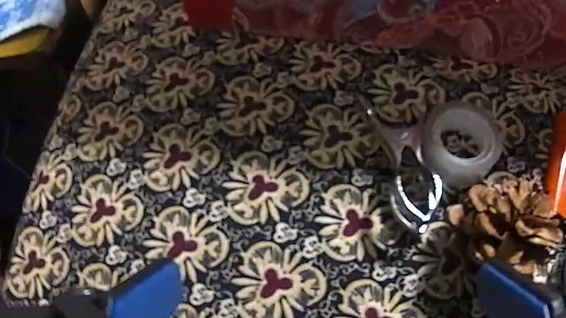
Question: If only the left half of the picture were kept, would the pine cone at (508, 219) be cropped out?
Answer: Yes

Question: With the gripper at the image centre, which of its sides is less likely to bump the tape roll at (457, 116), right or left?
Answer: Left

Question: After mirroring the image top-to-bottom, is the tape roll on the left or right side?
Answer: Right

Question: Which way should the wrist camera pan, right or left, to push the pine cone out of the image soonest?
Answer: Left

